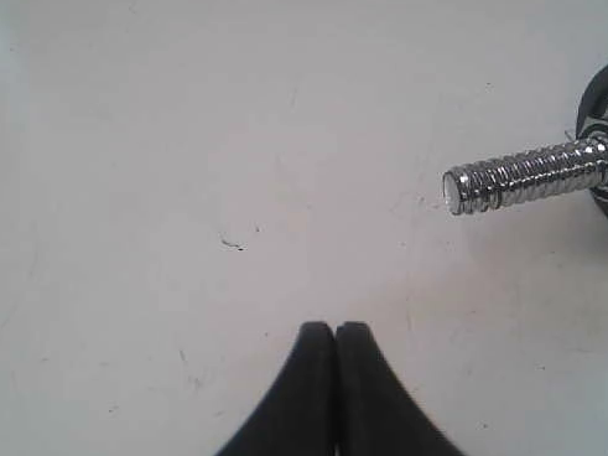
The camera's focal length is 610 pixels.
distance from camera to point column 155, row 129, in meters? -> 0.410 m
How long would a straight line from point column 310, row 52 to point column 155, row 129 be, in meters? -> 0.140 m
For this image, determine the depth of point column 414, row 319. Use meters. -> 0.285 m
How far does point column 443, row 135 lie from the point of view of this shot, in meters? -> 0.386 m
Compute the depth of point column 310, row 52 in camera coordinates. Use meters. -> 0.471 m
